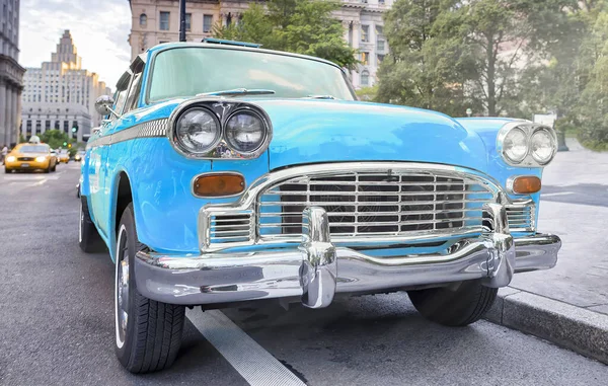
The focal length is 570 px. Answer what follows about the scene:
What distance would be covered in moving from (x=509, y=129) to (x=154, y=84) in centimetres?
223

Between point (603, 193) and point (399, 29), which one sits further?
point (399, 29)

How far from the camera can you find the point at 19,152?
89.3 ft

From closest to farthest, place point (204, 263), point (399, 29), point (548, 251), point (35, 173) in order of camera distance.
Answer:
point (204, 263) < point (548, 251) < point (35, 173) < point (399, 29)

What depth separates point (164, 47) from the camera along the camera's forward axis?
394 centimetres

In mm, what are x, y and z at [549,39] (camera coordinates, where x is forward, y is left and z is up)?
(33031, -14326, 8979)

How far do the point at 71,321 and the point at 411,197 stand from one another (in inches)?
95.1

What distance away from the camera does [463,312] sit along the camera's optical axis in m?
3.57

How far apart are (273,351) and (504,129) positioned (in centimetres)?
180

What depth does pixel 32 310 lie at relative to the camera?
4.02 m

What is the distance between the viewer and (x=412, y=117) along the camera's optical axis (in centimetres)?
292

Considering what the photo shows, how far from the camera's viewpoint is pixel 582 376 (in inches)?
116

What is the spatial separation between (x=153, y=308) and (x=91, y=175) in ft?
8.40

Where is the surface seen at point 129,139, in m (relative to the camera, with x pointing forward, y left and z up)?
(3.07, 0.95, 0.29)

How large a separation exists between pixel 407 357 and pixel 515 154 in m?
1.27

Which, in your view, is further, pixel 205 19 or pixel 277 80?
pixel 205 19

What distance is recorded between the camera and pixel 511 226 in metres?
3.09

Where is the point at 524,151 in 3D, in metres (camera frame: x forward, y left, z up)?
(3.18, -1.24, 0.23)

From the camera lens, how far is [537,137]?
10.6ft

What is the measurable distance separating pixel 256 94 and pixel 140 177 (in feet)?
3.85

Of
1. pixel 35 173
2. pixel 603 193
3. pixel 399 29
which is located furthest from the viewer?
pixel 399 29

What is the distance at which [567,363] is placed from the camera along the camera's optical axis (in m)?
3.13

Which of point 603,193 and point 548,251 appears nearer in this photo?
point 548,251
